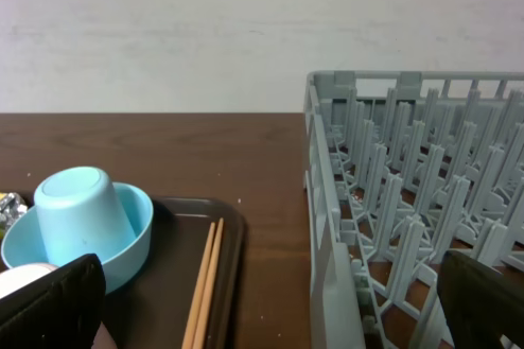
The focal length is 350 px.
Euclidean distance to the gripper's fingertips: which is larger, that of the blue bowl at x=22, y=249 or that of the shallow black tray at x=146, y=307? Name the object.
the blue bowl
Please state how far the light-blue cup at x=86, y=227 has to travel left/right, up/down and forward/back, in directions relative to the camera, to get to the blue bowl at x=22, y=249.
left by 62 millimeters, down by 22 millimeters, forward by 16 millimeters
